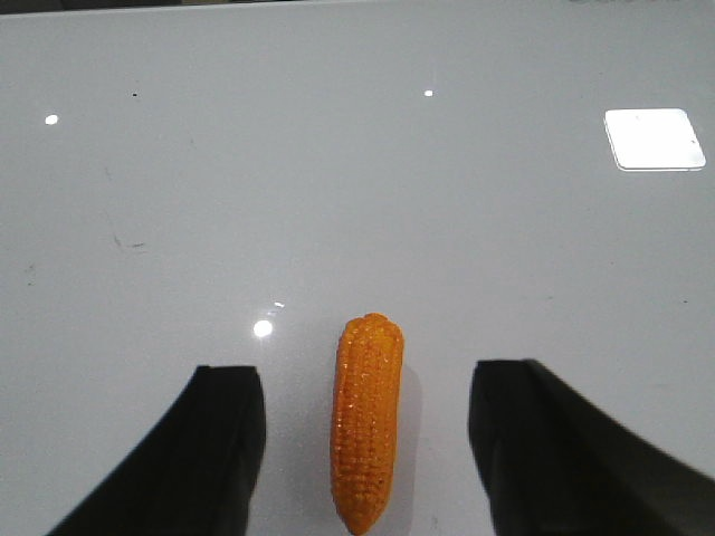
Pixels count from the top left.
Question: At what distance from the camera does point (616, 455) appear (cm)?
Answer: 8.1 cm.

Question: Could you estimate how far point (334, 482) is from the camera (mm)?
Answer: 323 mm.

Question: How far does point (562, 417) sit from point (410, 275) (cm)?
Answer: 35.3 cm.

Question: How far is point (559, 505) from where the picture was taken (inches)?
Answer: 3.1 in.

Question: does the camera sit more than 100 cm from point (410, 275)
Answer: No.

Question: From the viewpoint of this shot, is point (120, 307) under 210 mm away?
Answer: No.

